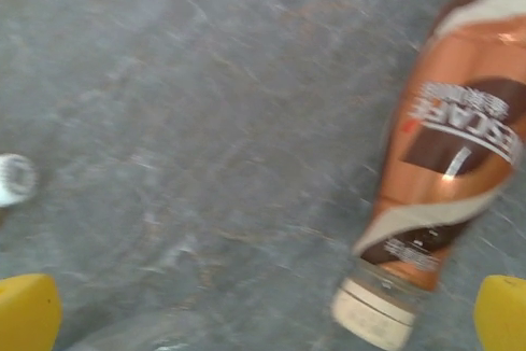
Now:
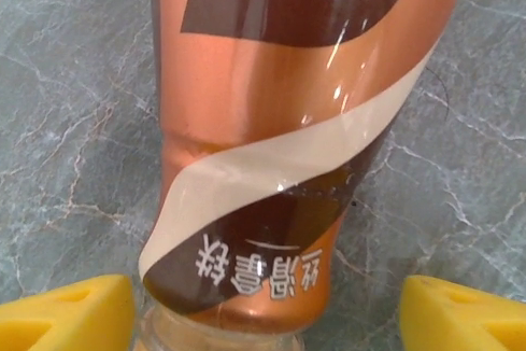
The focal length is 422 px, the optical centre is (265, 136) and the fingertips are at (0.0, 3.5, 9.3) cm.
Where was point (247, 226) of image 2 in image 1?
[409, 236]
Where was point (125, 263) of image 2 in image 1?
[330, 262]
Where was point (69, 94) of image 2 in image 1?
[317, 176]
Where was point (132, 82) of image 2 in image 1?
[349, 177]
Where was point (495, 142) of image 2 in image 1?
out of view
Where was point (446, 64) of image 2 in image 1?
[514, 203]
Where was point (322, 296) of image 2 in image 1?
[434, 280]
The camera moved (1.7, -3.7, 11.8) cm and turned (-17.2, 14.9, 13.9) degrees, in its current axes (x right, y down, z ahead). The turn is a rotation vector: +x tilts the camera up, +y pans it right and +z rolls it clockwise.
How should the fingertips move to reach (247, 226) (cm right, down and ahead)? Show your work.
Same point in image 1: (409, 236)
Lens distortion: small
With the camera's turn undone = (409, 236) rotated by (17.2, -14.9, -13.9) degrees = (296, 84)
Shift in y = 84 - 226 = -142 px
Pixels from centre = 84 - 136 = -52 px
Depth = (focal length * move down - pixels from centre * move ahead) / shift = (422 * (-3.7) - (-52) * 11.8) / (-142) = (-1561.4 - (-613.6)) / (-142) = -947.8 / (-142) = 6.7 cm
Right of the camera = (x - centre x) * depth / focal length = (247 - 265) * 6.7 / 422 = -0.3 cm
Down from the camera = (y - centre y) * depth / focal length = (226 - 136) * 6.7 / 422 = 1.4 cm
From the fingertips = (right, down, depth) - fingertips = (-0.3, 1.4, 6.7) - (0.0, 3.5, 9.3) = (-0.3, -2.1, -2.6) cm
Between the fingers? no
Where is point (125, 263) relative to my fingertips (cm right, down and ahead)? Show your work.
Same point in image 1: (330, 262)
Lens distortion: small
With the camera's turn undone = (330, 262) rotated by (17.2, -14.9, -13.9) degrees = (231, 126)
Shift in y = 126 - 263 = -137 px
Pixels from centre = 126 - 136 = -10 px
Depth = (focal length * move down - pixels from centre * move ahead) / shift = (422 * (-3.7) - (-10) * 11.8) / (-137) = (-1561.4 - (-118)) / (-137) = -1443.4 / (-137) = 10.5 cm
Right of the camera = (x - centre x) * depth / focal length = (125 - 265) * 10.5 / 422 = -3.5 cm
Down from the camera = (y - centre y) * depth / focal length = (263 - 136) * 10.5 / 422 = 3.2 cm
From the fingertips = (right, down, depth) - fingertips = (-3.5, 3.2, 10.5) - (0.0, 3.5, 9.3) = (-3.5, -0.3, 1.2) cm
Between the fingers? maybe
